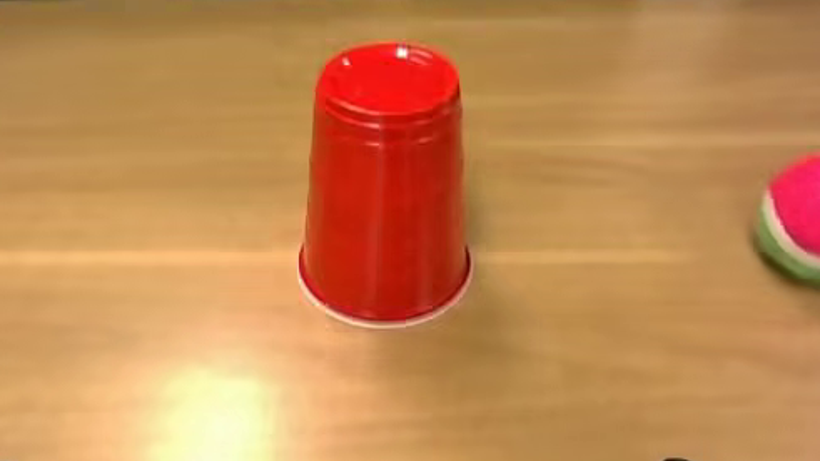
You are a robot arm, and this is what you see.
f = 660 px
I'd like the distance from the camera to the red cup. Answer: 30.8 centimeters
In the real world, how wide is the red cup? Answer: 7.0 centimeters
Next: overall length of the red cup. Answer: 13.4 centimeters
